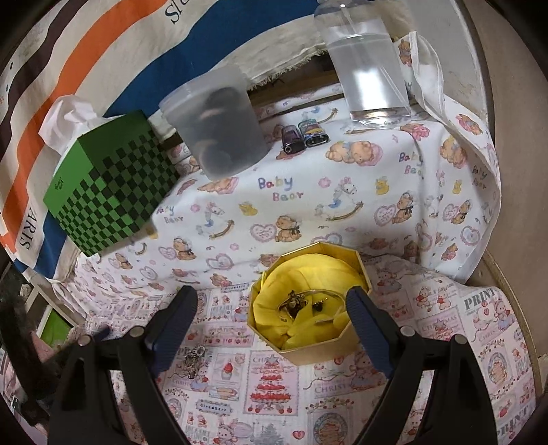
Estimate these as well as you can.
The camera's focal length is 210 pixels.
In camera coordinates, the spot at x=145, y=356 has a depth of 56 mm.
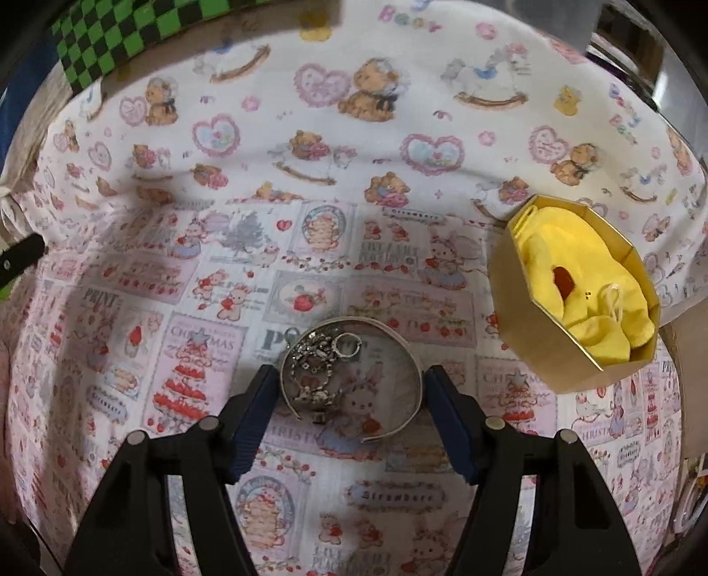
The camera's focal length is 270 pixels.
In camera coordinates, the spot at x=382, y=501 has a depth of 94 mm.
